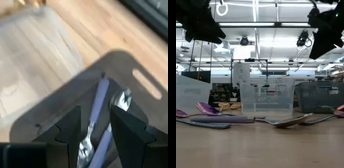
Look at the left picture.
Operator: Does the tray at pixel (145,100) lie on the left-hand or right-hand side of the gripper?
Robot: right
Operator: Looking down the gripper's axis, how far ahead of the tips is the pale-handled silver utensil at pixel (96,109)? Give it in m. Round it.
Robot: 0.14 metres
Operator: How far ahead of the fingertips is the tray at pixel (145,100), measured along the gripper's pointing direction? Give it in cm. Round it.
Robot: 14 centimetres
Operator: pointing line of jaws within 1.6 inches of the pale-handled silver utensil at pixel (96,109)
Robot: nope
